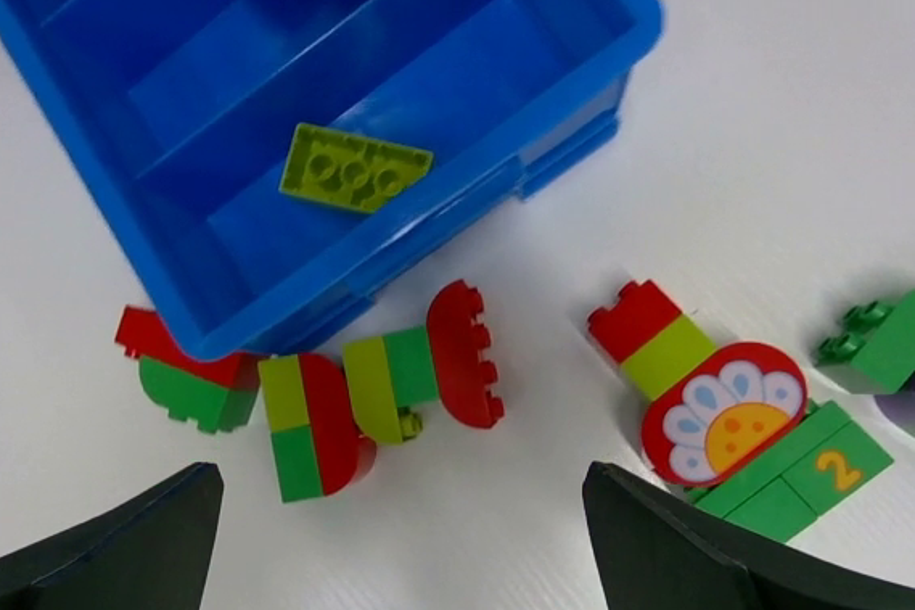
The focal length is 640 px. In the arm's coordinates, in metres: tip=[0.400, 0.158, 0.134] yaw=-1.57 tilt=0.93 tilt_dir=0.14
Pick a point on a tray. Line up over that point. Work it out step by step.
Tray: at (562, 92)
Spot straight below the gripper: (464, 455)
Error right in the picture ≈ 0.043 m
Error up in the picture ≈ 0.122 m
Picture right, in the arm's axes = (cos(yaw), sin(yaw)) = (cos(-1.57), sin(-1.57)) = (0.001, -1.000)
Picture up, in the arm's axes = (-sin(yaw), cos(yaw)) = (1.000, 0.001)
Move = error right · picture right + error up · picture up = 0.043 · (0.001, -1.000) + 0.122 · (1.000, 0.001) = (0.122, -0.043) m
Goal = tip + move = (0.400, 0.158) + (0.122, -0.043) = (0.522, 0.115) m
Distance to move = √(0.122² + (-0.043)²) = 0.129 m
Lined up before moving (within 0.02 m)? 0.129 ≥ 0.02, so no
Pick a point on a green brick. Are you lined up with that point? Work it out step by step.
Green brick: at (870, 348)
Spot straight below the gripper: (464, 455)
Error right in the picture ≈ 0.156 m
Error up in the picture ≈ 0.041 m
Picture right, in the arm's axes = (cos(yaw), sin(yaw)) = (cos(-1.57), sin(-1.57)) = (0.001, -1.000)
Picture up, in the arm's axes = (-sin(yaw), cos(yaw)) = (1.000, 0.001)
Move = error right · picture right + error up · picture up = 0.156 · (0.001, -1.000) + 0.041 · (1.000, 0.001) = (0.041, -0.156) m
Goal = tip + move = (0.400, 0.158) + (0.041, -0.156) = (0.441, 0.002) m
Distance to move = √(0.041² + (-0.156)²) = 0.161 m
Lined up (within 0.02 m)? 0.161 ≥ 0.02, so no
